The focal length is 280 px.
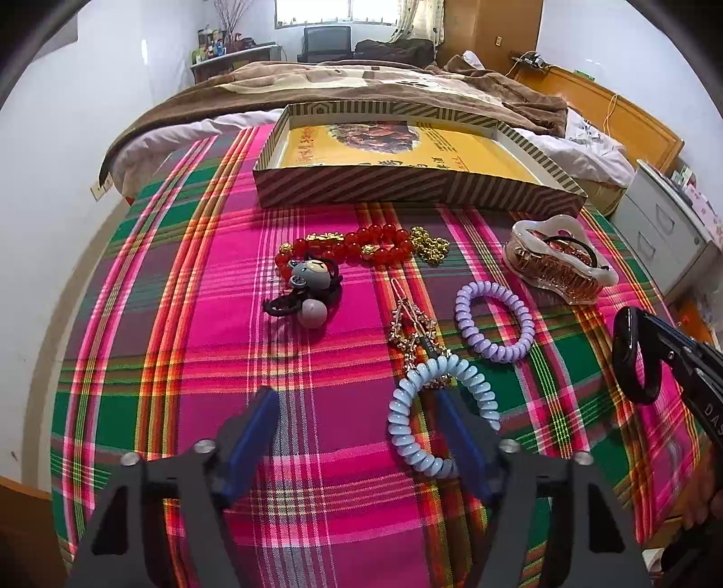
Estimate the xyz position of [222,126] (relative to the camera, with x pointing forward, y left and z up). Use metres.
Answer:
(0.491, 0.325, 0.454)

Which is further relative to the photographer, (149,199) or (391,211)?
(149,199)

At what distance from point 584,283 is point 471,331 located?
0.331 feet

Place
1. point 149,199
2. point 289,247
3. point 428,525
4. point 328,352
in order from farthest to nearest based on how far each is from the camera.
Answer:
point 149,199 > point 289,247 > point 328,352 > point 428,525

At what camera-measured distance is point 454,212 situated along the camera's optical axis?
0.685 feet

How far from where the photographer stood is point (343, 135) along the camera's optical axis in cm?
28.7

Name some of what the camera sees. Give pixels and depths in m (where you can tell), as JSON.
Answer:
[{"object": "shallow striped box", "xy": [353, 187], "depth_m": 0.194}, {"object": "red bead bracelet", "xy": [361, 249]}, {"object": "purple coil hair tie", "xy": [495, 321]}, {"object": "blue coil hair tie", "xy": [401, 419]}]

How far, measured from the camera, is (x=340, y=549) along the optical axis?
0.277ft

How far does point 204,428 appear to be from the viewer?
0.363ft

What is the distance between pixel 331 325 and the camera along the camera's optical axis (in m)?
0.145

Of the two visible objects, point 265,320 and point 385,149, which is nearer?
point 265,320

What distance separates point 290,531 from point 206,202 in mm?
257

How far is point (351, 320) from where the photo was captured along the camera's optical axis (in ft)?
0.484

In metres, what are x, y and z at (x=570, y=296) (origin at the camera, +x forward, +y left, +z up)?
(0.156, -0.152, 0.014)

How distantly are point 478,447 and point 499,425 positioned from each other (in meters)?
0.045

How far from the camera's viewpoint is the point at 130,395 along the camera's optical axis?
4.49 inches

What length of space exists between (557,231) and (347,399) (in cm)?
18.2

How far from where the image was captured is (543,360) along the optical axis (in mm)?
136
